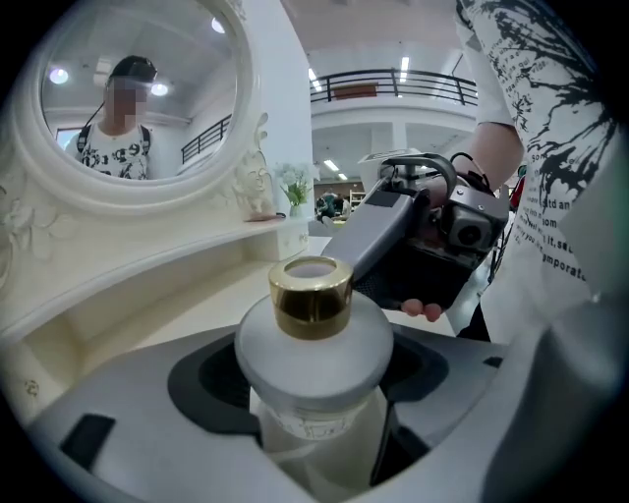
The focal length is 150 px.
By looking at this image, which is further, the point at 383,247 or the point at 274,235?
the point at 274,235

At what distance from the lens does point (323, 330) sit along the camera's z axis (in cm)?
7.1

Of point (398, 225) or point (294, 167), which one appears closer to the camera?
point (398, 225)

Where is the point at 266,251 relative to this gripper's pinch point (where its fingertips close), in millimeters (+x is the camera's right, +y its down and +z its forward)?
(-117, -50, 221)

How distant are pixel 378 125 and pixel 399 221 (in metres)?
3.297

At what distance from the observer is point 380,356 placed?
0.064m

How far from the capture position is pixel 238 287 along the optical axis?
0.232m

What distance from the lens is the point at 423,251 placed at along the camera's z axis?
90 millimetres

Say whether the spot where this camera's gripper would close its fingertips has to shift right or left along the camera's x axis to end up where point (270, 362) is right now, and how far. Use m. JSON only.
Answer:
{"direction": "left", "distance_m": 0.029}

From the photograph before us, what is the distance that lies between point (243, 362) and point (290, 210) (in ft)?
1.699

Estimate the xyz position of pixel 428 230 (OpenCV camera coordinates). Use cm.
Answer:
(9.3, -1.6, 10.2)

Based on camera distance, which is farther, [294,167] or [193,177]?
[294,167]

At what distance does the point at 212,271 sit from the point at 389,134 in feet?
12.246

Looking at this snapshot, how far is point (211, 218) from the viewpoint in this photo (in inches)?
10.58

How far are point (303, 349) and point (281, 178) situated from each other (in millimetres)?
491

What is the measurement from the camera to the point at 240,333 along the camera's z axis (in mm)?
75

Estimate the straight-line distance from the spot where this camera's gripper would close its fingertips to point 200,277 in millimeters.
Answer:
272

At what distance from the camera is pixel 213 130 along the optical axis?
0.848ft

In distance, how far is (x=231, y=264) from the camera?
0.319 meters

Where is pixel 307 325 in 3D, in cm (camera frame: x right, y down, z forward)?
(-0.4, 3.8, 7.0)

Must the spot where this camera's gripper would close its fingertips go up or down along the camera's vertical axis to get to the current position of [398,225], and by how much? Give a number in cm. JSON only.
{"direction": "up", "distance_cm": 6.8}

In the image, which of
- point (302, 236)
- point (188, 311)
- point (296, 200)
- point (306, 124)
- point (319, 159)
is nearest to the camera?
point (188, 311)

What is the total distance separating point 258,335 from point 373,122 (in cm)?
325.6

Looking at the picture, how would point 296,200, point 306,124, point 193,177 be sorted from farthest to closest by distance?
point 306,124
point 296,200
point 193,177

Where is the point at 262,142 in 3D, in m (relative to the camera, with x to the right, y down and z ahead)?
(-0.153, -0.320, 0.371)

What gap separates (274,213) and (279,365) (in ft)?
1.218

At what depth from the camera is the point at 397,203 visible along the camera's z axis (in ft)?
0.274
